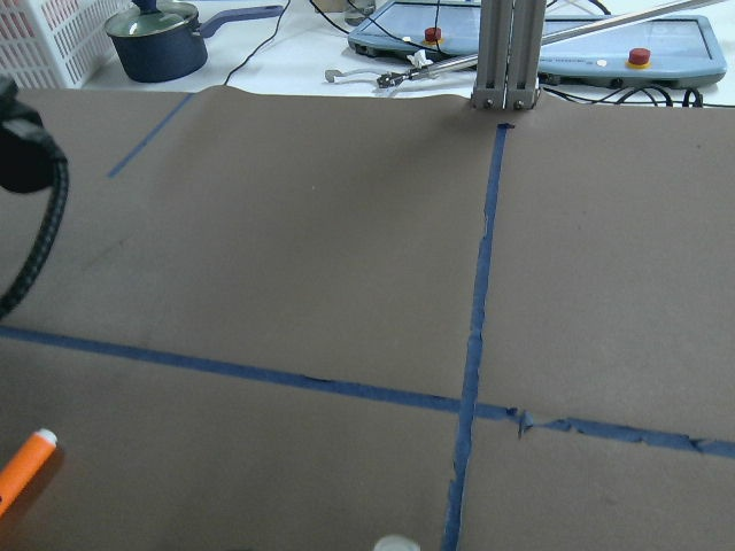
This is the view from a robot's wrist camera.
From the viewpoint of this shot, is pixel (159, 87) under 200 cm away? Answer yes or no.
yes
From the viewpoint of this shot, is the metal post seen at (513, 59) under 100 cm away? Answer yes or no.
yes
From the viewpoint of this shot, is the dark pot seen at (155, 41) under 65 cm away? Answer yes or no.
no
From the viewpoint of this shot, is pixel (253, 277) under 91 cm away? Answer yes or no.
yes
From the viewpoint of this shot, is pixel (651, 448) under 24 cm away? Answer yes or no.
no
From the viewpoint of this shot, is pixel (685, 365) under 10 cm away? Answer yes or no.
no
